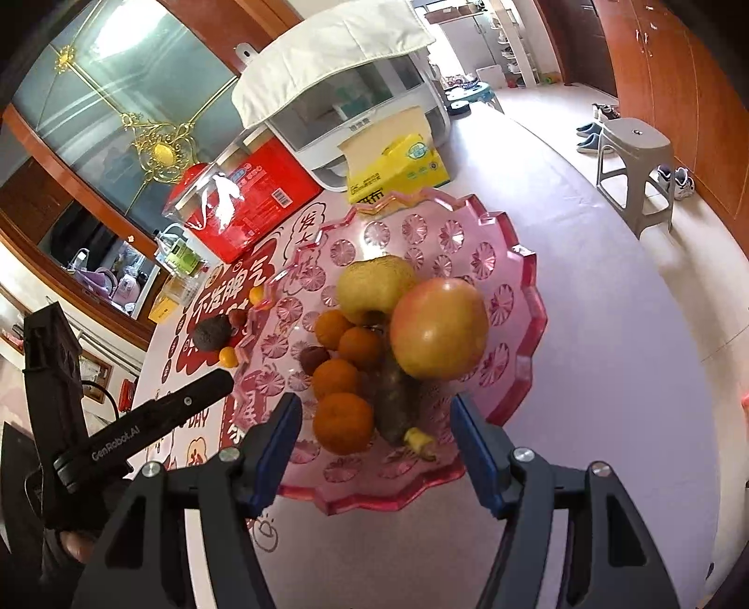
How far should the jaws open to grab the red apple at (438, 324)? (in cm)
6.0 cm.
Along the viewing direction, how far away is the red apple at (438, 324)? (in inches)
6.1 in.
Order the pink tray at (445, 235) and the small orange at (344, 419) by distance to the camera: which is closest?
The small orange.
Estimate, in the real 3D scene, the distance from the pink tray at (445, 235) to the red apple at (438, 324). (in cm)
11.6 cm.
